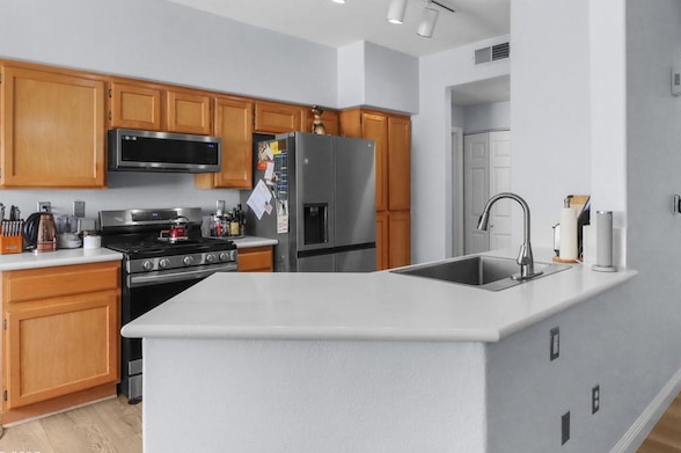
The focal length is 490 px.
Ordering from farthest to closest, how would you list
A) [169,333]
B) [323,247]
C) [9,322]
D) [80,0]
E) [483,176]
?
[483,176]
[323,247]
[80,0]
[9,322]
[169,333]

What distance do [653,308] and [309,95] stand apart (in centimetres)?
300

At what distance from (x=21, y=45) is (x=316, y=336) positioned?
273 centimetres

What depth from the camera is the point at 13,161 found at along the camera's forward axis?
2.87 meters

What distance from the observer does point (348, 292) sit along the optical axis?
1.62 meters

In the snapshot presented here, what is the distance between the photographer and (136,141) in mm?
3221

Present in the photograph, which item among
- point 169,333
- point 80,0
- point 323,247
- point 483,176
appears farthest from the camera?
point 483,176

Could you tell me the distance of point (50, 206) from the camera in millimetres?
3198

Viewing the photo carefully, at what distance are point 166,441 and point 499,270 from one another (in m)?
1.75

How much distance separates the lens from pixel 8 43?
2.81 meters

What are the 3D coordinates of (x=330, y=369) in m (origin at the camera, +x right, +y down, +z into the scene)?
(-0.03, 0.39, 1.34)

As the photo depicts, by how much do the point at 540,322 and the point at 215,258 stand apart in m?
2.28

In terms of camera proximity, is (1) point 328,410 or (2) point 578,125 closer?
(1) point 328,410

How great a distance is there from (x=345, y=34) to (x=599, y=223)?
107 inches

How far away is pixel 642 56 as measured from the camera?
239 centimetres

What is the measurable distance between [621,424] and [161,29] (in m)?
3.57

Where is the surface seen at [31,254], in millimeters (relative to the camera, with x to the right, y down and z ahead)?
(-1808, 163, 2895)

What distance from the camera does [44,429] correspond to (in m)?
2.64

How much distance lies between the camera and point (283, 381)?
1349 millimetres

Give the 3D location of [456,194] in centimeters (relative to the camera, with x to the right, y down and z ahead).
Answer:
(141, -39, 591)

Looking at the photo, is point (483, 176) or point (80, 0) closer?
point (80, 0)

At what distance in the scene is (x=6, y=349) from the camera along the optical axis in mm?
2600

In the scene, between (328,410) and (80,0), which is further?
(80,0)
